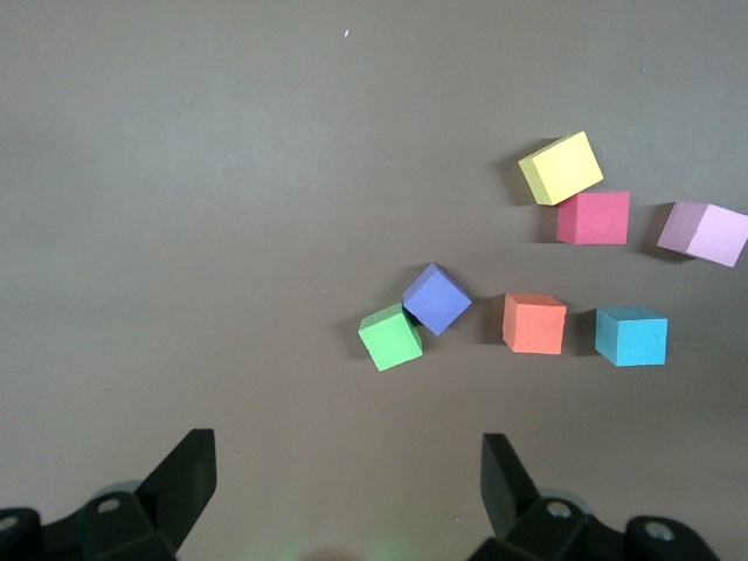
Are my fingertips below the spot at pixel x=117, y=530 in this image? No.
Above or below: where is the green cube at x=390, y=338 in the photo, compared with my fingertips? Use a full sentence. In the photo, the green cube at x=390, y=338 is above the fingertips.
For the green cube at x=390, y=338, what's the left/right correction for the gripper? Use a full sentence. Relative to the jaws, the side-to-side position of the green cube at x=390, y=338 is 2.6 centimetres to the right.
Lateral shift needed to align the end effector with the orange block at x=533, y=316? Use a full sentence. I need to move sideways to line up with the orange block at x=533, y=316, and the move is 19.9 centimetres to the right.
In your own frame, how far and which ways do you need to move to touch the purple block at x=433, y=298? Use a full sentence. In gripper coordinates, the offset from the fingertips to the purple block at x=433, y=298 is 7.6 centimetres to the right, 1.3 centimetres up and 38.6 centimetres forward.
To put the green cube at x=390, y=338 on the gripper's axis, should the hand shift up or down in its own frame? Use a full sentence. In the gripper frame, pointing straight at the green cube at x=390, y=338 requires the gripper to move down.
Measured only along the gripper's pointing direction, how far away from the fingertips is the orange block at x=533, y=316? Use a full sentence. Looking down the gripper's axis, the fingertips are behind the orange block at x=533, y=316 by 38.6 centimetres.
